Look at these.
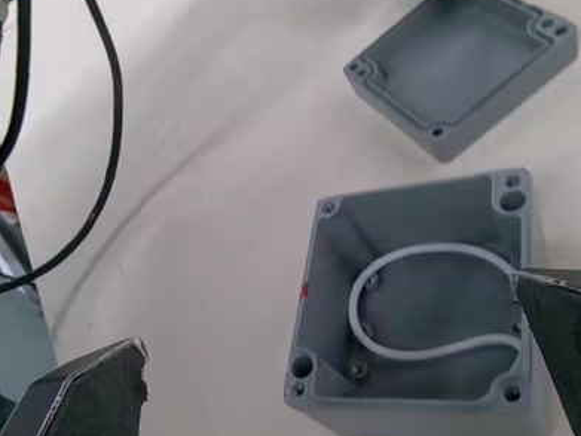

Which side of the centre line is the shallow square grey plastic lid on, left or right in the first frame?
right

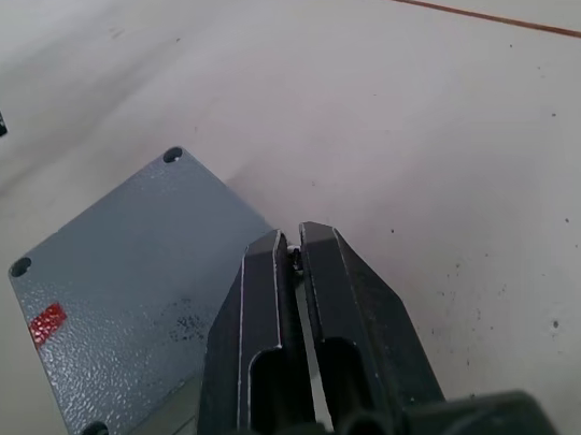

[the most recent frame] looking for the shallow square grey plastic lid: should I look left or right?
left

